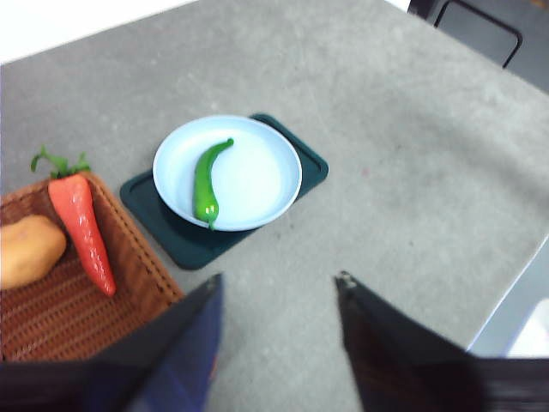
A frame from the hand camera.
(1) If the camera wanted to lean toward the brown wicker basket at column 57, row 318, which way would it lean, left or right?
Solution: left
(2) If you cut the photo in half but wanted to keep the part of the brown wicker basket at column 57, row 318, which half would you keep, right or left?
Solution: left
